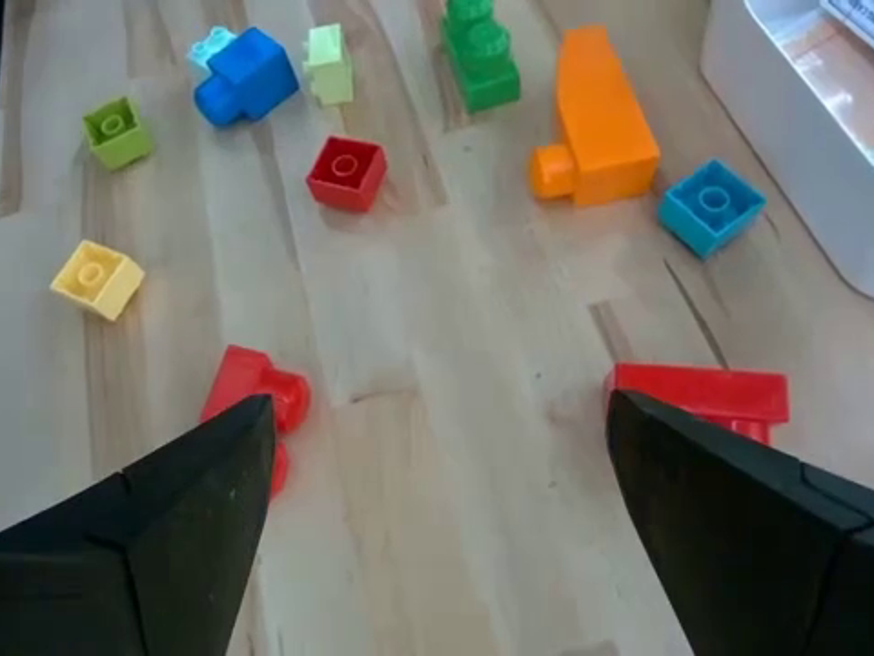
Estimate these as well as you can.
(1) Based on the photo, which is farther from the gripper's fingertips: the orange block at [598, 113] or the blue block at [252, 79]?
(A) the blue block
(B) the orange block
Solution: (A)
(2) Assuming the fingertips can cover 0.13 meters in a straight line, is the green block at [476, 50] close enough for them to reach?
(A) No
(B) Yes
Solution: (A)
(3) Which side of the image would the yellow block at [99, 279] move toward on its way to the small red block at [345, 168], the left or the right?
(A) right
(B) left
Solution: (A)
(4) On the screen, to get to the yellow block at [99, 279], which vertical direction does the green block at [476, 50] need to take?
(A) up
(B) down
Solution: (B)
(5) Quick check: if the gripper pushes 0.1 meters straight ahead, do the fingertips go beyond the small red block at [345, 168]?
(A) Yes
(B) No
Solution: (B)
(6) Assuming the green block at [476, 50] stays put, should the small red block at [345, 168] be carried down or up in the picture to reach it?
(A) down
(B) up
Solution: (B)
